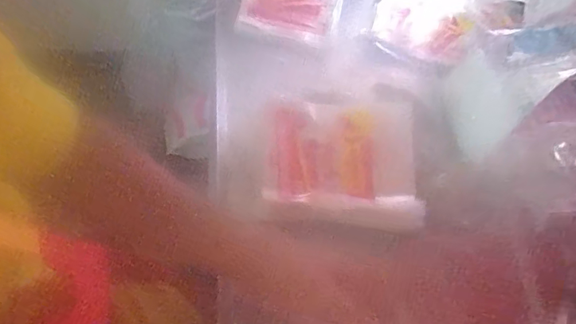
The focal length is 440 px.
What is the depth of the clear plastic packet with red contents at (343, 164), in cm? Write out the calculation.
Opposite edges: (262, 164), (414, 164)
True span ≈ 18.0 cm
Span in pixels = 414 - 262 = 152 px
Distance from the camera = focal length * true span / span in pixels = 440 * 18.0 / 152 = 52.1 cm
